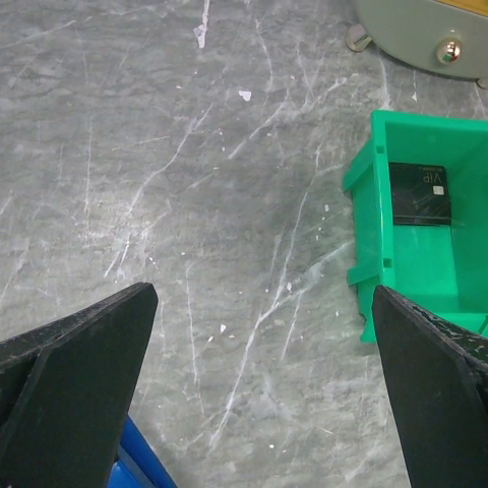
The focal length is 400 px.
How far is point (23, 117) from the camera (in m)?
0.34
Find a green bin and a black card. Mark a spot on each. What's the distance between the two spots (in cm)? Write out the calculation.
Green bin: at (461, 269), depth: about 36.9 cm
Black card: at (420, 188), depth: about 38.7 cm
Offset across the image: about 8.4 cm
Depth offset = 38.7 - 36.9 = 1.8 cm
Straight-line distance = sqrt(offset across the image^2 + depth offset^2) = sqrt(8.4^2 + 1.8^2) = 8.6 cm
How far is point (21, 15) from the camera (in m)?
0.37
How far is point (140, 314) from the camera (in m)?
0.14
